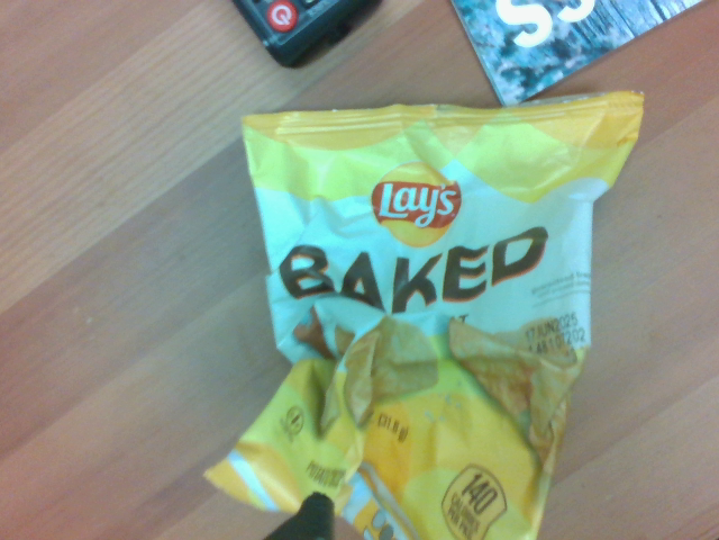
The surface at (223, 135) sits 9.1 inches from the camera.
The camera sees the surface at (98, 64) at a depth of 9.1 inches.
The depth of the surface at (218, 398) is 9.8 inches.
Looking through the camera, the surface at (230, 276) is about 9.5 inches away.
